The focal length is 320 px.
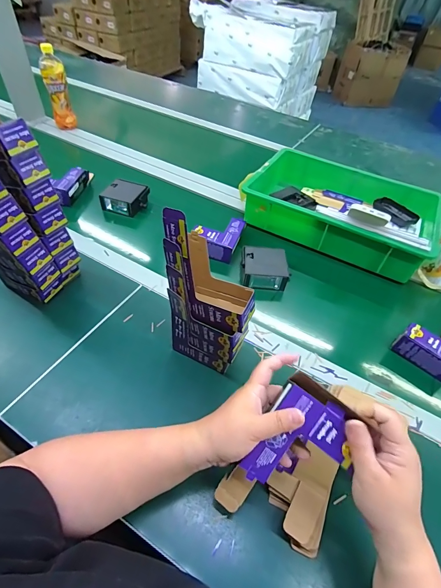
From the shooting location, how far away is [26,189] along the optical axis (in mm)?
449

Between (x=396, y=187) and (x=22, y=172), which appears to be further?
(x=396, y=187)

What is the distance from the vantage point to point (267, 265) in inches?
24.37

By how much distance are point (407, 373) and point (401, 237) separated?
252 mm

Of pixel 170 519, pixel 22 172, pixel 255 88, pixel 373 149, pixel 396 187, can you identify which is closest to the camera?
pixel 170 519

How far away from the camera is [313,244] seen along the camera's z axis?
69.6cm

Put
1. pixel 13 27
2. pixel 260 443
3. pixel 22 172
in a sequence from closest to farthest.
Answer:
pixel 260 443 < pixel 22 172 < pixel 13 27

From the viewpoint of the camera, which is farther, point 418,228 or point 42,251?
point 418,228

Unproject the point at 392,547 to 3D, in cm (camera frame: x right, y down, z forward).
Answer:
(15.0, 22.2, 27.9)

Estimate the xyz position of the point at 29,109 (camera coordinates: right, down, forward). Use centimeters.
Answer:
(-62.6, -60.3, 104.0)

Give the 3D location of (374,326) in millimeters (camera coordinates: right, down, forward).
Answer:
(396, 84, 817)

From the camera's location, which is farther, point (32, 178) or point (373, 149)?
point (373, 149)

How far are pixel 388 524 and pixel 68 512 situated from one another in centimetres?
31.0

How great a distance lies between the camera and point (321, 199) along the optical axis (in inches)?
33.03

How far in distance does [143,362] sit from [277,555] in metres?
0.302

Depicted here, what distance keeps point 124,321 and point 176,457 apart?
10.86 inches

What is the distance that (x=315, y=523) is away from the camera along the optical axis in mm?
359

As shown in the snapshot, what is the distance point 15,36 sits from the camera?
36.00 inches

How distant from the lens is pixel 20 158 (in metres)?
0.430

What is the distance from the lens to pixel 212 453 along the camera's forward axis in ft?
1.087

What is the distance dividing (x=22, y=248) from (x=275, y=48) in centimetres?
176.1

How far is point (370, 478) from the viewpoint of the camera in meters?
0.295

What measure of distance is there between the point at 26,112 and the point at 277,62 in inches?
50.06
